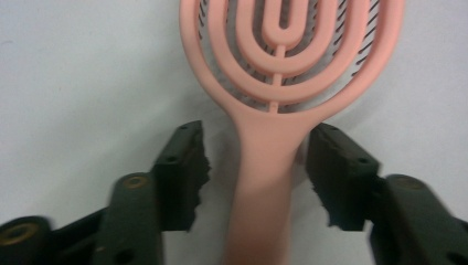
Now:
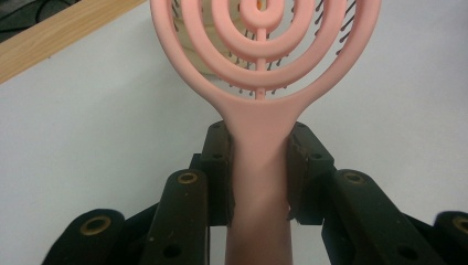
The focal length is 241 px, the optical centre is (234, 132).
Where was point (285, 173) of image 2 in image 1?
moved
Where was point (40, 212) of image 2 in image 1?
out of view
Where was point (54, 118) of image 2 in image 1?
out of view
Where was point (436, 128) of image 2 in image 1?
out of view
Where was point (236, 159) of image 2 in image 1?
moved
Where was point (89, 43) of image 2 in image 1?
out of view
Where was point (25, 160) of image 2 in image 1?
out of view
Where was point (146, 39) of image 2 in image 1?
out of view
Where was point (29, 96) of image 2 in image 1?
out of view
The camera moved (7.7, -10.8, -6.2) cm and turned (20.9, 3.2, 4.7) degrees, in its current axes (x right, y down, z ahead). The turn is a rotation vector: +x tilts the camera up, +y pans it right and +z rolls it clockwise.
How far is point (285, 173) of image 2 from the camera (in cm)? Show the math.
Same point in image 1: it moved, so can't triangulate
Depth by eye ≈ 8.5 cm
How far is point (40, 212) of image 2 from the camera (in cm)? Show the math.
Same point in image 1: out of view, so can't triangulate
Depth by eye ≈ 21.0 cm
